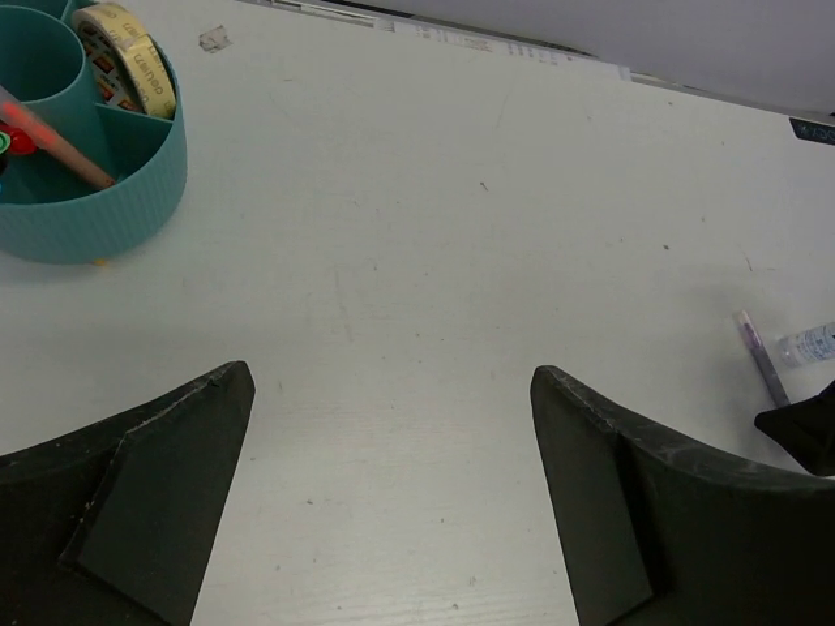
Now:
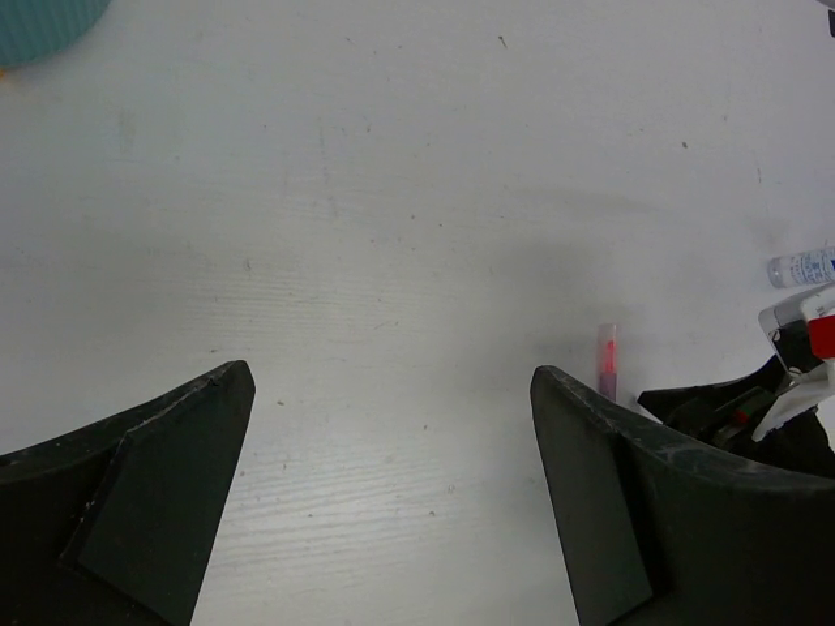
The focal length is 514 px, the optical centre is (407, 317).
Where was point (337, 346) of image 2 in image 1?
[357, 449]
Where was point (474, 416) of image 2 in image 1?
[488, 509]
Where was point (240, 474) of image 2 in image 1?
[276, 568]
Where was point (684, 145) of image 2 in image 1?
[665, 247]
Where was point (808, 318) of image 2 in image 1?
moved
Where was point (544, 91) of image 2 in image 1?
[525, 220]
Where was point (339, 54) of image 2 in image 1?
[349, 214]
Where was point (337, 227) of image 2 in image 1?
[352, 349]
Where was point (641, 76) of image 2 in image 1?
[614, 195]
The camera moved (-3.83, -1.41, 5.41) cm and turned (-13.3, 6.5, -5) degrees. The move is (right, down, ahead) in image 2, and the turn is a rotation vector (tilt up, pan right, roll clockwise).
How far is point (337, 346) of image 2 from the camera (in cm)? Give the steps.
Same point in image 1: (357, 449)
Lens distortion: small
Without the rotation = (357, 449) rotated by (13.3, -6.5, 5) degrees = (293, 321)
Disparity in x = 293 - 337 = -44 px
Pixels from centre = 293 - 407 = -114 px
Depth = (focal length * move right - pixels from centre * move ahead) / disparity = (514 * (-3.83) - (-114) * 5.41) / (-44) = (-1968.62 - (-616.74)) / (-44) = -1351.88 / (-44) = 30.7 cm
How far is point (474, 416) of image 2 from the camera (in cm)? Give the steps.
Same point in image 1: (488, 509)
Lens distortion: small
Without the rotation = (488, 509) rotated by (13.3, -6.5, 5) degrees = (415, 384)
Disparity in x = 415 - 474 = -59 px
Pixels from centre = 415 - 407 = 8 px
Depth = (focal length * move right - pixels from centre * move ahead) / disparity = (514 * (-3.83) - 8 * 5.41) / (-59) = (-1968.62 - 43.28) / (-59) = -2011.9 / (-59) = 34.1 cm
